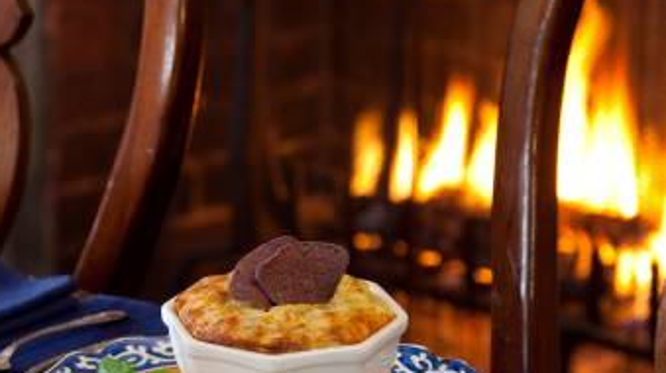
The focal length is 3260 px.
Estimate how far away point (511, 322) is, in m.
2.02
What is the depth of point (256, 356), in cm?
164.9
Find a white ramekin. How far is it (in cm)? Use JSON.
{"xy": [291, 372], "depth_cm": 165.2}
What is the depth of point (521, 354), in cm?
201.8
